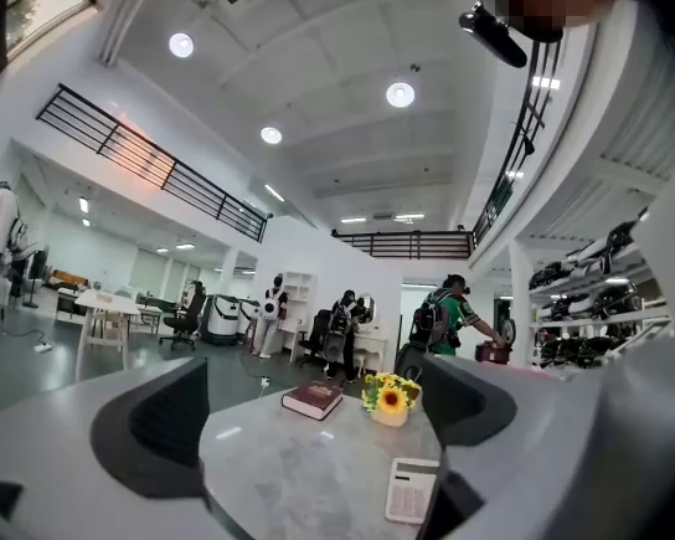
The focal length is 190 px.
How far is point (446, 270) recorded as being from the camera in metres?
4.824

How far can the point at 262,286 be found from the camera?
4.535 metres

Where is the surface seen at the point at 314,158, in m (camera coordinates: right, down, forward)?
(-0.662, -3.472, 5.278)

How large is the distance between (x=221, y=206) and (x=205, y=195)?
49.7cm

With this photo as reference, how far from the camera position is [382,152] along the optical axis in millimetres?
4867

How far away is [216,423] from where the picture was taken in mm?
355

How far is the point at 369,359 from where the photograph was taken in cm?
341.1

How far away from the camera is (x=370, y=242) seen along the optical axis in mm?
5703

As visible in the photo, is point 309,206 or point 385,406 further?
point 309,206

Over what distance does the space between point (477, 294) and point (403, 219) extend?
3532mm

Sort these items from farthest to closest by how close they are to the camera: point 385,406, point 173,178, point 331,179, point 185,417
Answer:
point 331,179, point 173,178, point 385,406, point 185,417

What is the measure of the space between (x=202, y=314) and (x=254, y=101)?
17.565 feet

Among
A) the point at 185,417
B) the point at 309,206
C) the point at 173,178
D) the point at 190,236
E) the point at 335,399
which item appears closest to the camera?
the point at 185,417

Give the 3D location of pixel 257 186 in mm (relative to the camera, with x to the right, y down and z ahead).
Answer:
(-2446, -2601, 5212)

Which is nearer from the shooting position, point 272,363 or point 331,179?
point 272,363

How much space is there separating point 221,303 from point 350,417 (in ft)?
12.786

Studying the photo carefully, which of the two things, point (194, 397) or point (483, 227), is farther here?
point (483, 227)

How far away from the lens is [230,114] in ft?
11.671

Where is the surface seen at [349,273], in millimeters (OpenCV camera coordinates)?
(258, 81, 4067)

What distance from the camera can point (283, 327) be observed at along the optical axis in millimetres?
4032

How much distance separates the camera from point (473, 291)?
16.613 feet

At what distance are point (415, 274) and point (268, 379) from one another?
435.8cm

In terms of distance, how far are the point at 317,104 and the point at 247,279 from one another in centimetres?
521.5
